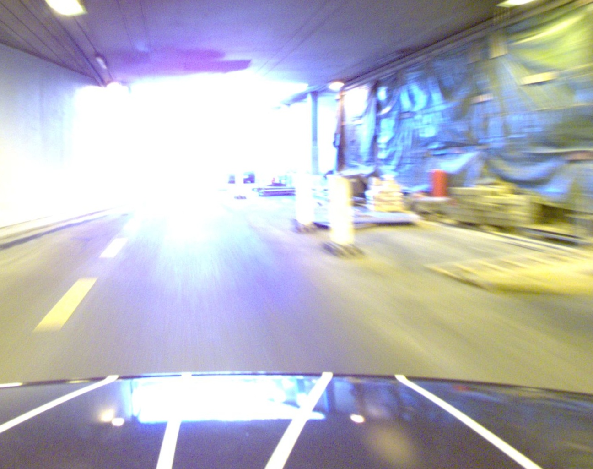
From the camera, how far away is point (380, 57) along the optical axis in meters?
12.3

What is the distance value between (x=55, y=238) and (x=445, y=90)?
410 inches

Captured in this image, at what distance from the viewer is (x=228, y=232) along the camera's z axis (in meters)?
9.78

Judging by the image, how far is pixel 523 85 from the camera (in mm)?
9498

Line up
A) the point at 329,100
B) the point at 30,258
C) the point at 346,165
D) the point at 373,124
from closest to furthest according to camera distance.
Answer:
the point at 30,258 → the point at 373,124 → the point at 346,165 → the point at 329,100

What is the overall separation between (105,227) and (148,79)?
5.44 metres

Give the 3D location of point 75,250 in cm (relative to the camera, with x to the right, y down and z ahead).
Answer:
(-432, 38, 753)

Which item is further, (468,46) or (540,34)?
(468,46)

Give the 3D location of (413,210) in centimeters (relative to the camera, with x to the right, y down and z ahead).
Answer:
(295, -75, 1254)

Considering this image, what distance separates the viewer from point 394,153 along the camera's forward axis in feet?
46.4

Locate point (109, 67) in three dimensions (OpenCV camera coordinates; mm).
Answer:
(-5144, -4575, 10185)

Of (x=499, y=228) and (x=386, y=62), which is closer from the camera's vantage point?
(x=499, y=228)

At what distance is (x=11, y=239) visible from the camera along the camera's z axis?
8035 mm

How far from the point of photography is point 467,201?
372 inches

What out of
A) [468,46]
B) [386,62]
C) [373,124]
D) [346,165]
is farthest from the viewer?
[346,165]

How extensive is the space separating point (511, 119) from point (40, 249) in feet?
33.1

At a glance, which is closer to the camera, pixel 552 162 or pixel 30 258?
pixel 30 258

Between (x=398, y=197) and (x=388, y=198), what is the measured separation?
0.73ft

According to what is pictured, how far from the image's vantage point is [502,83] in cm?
992

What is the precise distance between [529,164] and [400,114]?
4752 mm

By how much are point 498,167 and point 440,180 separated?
1.55 meters

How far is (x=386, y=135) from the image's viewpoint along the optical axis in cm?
1442

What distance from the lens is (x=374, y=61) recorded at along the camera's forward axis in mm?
12654
